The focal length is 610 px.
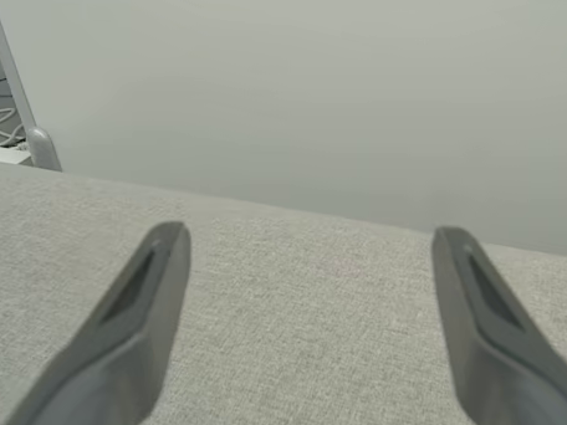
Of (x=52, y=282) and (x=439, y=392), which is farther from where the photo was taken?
(x=52, y=282)

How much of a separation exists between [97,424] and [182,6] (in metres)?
0.594

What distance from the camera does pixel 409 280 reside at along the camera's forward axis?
34.0 centimetres

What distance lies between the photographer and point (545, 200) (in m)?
0.542

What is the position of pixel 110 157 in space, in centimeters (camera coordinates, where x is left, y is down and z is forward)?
(22.7, -7.3, 80.1)

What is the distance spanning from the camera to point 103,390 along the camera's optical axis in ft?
0.254

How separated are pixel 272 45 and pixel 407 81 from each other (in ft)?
0.451

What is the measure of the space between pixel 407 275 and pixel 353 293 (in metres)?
0.036

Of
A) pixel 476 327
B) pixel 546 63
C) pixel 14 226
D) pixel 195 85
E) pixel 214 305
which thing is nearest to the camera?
pixel 476 327

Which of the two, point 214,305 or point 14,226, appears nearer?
point 214,305

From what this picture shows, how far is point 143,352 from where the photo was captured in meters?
0.085

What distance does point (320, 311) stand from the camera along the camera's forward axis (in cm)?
31.8

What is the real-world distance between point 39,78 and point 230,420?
65.9 cm

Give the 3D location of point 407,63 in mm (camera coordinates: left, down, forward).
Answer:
(-110, -131, 533)

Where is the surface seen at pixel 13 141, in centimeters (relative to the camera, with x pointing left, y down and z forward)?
(62.5, -16.5, 140.8)

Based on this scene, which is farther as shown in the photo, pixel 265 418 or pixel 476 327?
pixel 265 418

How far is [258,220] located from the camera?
410mm

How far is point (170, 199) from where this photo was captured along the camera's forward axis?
448 millimetres

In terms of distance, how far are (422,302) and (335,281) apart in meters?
0.049

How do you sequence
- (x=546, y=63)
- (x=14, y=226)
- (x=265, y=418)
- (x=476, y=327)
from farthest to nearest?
(x=546, y=63) > (x=14, y=226) > (x=265, y=418) > (x=476, y=327)

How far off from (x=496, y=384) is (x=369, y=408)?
19.1cm

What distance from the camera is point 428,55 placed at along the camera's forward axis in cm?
52.0

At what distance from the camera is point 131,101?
0.726 meters
